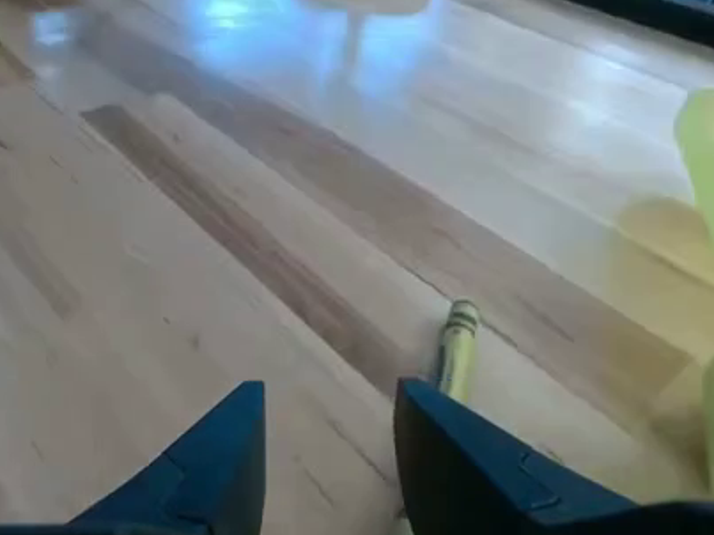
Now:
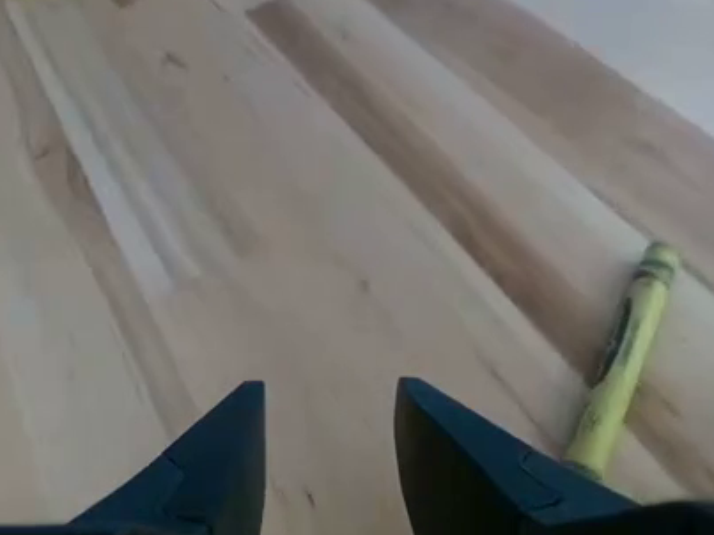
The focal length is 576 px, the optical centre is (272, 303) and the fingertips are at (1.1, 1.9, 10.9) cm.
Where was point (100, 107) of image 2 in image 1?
out of view
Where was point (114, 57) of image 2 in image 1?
out of view
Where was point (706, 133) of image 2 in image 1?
[486, 228]
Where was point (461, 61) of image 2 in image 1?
[282, 163]
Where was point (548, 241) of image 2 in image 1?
[367, 302]
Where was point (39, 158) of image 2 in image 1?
out of view
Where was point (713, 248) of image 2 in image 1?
[501, 308]
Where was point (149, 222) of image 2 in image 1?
out of view
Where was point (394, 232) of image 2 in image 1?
[224, 295]
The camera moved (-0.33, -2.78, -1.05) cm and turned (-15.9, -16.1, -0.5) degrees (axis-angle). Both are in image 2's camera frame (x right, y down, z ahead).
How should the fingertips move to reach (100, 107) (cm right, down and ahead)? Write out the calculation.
Same point in image 1: out of view, so can't triangulate
Estimated depth ≈ 22.0 cm
Right of the camera = (x − centre x) × depth ÷ focal length = (100 − 272) × 22.0 ÷ 576 = -6.6 cm
Down from the camera = (y − centre y) × depth ÷ focal length = (107 − 303) × 22.0 ÷ 576 = -7.5 cm
Offset = (right, down, depth) − fingertips = (-6.6, -7.5, 22.0) − (1.1, 1.9, 10.9) = (-7.7, -9.4, 11.1) cm
Between the fingers? no
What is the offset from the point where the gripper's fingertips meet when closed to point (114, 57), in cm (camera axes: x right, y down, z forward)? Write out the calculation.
Same point in image 1: out of view, so can't triangulate
Estimated depth ≈ 23.5 cm
Right of the camera = (x − centre x) × depth ÷ focal length = (114 − 272) × 23.5 ÷ 576 = -6.4 cm
Down from the camera = (y − centre y) × depth ÷ focal length = (57 − 303) × 23.5 ÷ 576 = -10.0 cm
Offset = (right, down, depth) − fingertips = (-6.4, -10.0, 23.5) − (1.1, 1.9, 10.9) = (-7.5, -11.9, 12.6) cm
Between the fingers? no
